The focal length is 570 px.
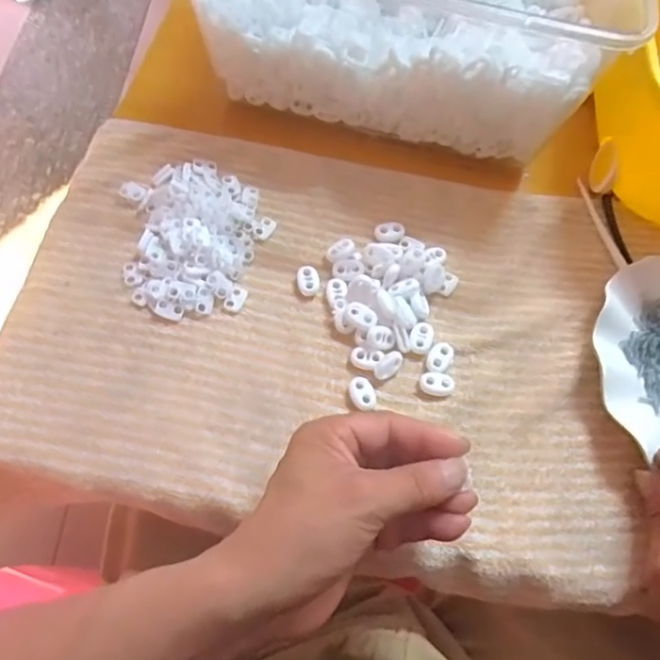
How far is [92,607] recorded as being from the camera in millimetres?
251

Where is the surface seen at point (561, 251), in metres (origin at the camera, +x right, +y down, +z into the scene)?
(0.174, -0.059, 0.425)

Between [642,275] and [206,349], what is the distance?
30.6 cm

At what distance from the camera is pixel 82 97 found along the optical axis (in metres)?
1.163

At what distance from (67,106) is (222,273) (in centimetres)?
97.4

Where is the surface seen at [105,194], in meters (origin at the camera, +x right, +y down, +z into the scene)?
(-0.166, -0.100, 0.419)

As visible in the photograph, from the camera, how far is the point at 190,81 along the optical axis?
0.541 metres

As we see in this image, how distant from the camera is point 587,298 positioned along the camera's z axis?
40.8cm

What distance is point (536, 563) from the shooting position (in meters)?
0.330

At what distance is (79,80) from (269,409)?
1.104 metres

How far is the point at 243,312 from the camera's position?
38.8 cm

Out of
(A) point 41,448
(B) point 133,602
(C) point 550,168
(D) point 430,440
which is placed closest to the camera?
(B) point 133,602

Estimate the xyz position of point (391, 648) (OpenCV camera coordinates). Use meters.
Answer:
(0.038, 0.193, 0.344)

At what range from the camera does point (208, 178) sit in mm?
429

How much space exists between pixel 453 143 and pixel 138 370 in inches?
11.32

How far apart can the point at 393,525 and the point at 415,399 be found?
3.66 inches

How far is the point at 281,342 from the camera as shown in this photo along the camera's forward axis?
38.0cm

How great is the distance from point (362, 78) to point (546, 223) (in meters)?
0.175

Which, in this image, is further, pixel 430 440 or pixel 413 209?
pixel 413 209

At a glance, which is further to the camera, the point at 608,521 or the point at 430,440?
the point at 608,521

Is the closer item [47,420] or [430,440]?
[430,440]

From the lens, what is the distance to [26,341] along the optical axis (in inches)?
14.29

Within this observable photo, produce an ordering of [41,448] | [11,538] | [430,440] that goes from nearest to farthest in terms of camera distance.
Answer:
[430,440] → [41,448] → [11,538]
